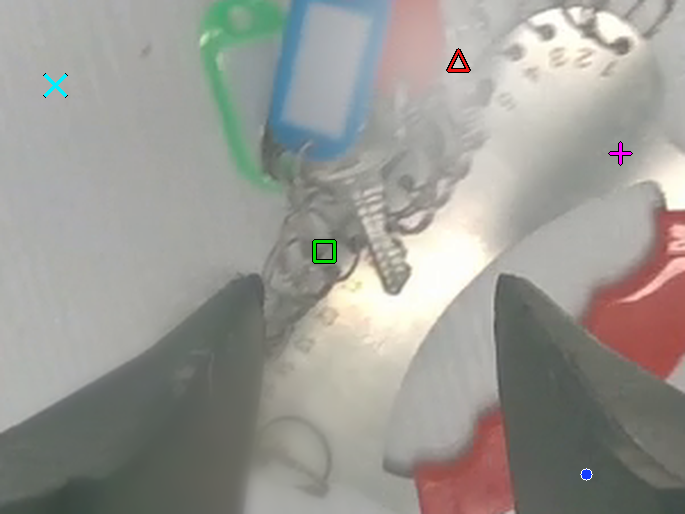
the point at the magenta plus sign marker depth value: 207 mm
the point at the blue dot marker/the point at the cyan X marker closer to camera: the point at the blue dot marker
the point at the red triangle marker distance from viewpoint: 202 mm
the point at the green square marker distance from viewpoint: 224 mm
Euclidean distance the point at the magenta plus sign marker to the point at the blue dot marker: 136 mm
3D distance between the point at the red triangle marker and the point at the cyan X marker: 98 mm
